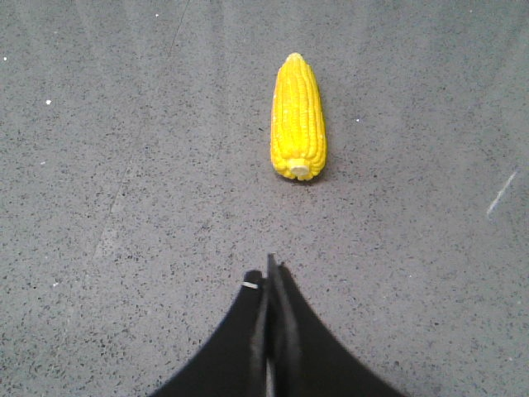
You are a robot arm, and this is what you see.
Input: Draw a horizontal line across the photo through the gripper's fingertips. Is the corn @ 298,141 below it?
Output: No.
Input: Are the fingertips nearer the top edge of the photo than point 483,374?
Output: Yes.
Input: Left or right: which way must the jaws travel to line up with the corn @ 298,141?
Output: Right.
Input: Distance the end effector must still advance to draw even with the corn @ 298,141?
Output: 25.1 cm.
